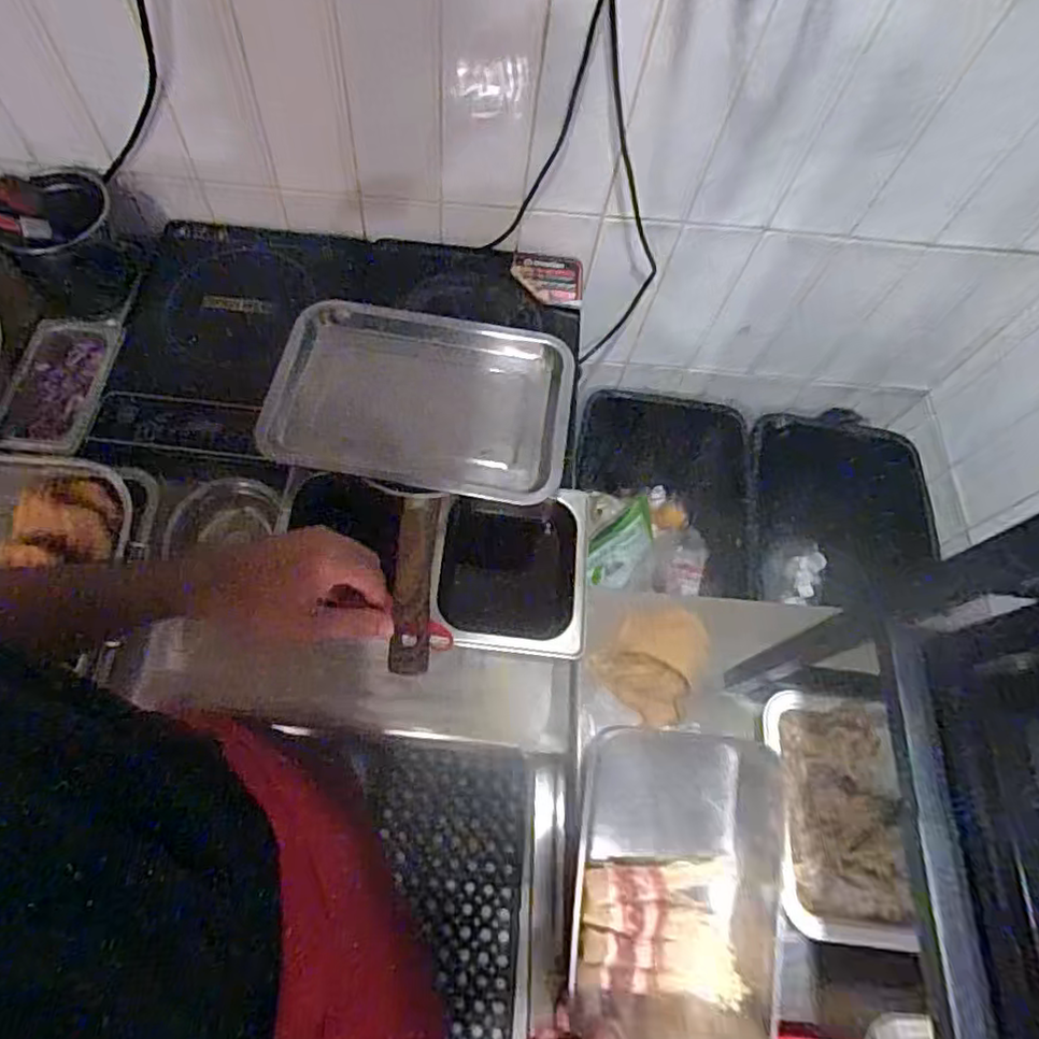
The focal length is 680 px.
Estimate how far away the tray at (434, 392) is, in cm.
74.0
